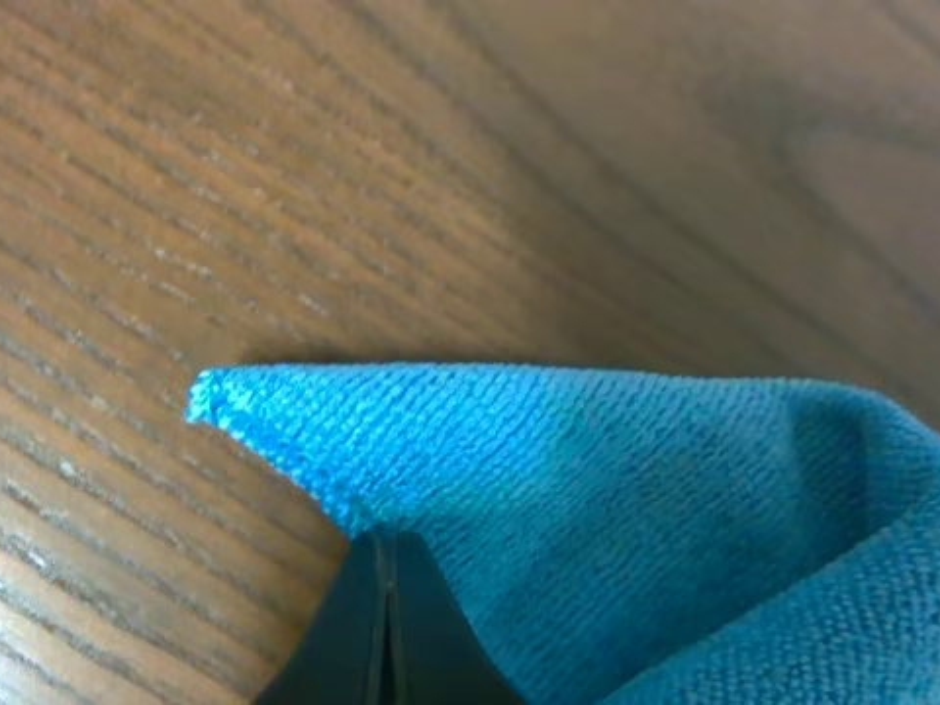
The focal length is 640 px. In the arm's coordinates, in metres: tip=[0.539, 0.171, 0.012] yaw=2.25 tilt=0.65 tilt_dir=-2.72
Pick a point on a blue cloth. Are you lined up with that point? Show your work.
Blue cloth: at (704, 537)
Spot straight below the gripper: (356, 565)
Error right in the picture ≈ 0.061 m
Error up in the picture ≈ 0.005 m
Picture right, in the arm's axes = (cos(yaw), sin(yaw)) = (cos(2.25), sin(2.25)) = (-0.628, 0.778)
Picture up, in the arm's axes = (-sin(yaw), cos(yaw)) = (-0.778, -0.628)
Move = error right · picture right + error up · picture up = 0.061 · (-0.628, 0.778) + 0.005 · (-0.778, -0.628) = (-0.042, 0.044) m
Goal = tip + move = (0.539, 0.171) + (-0.042, 0.044) = (0.497, 0.215) m
Distance to move = √((-0.042)² + 0.044²) = 0.061 m
Lined up (within 0.02 m)? 0.061 ≥ 0.02, so no
